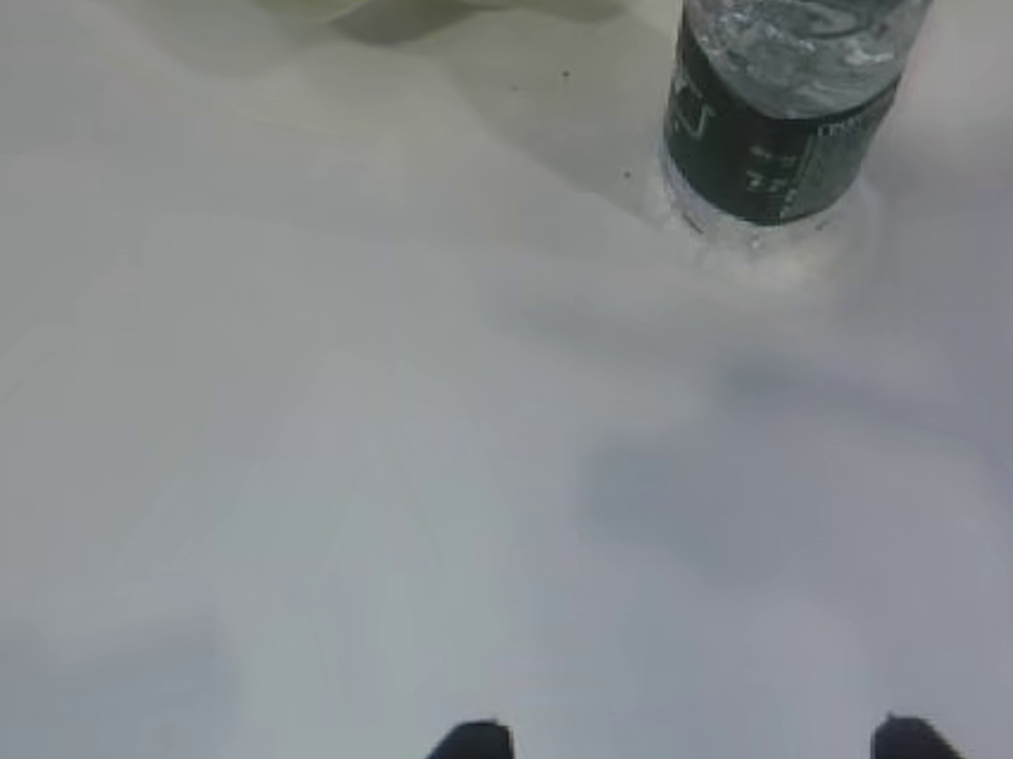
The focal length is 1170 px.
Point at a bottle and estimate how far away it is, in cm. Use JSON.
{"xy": [795, 48], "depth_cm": 27.5}
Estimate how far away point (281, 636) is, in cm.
32.0
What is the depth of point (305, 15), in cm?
36.7
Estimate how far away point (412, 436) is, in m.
0.34
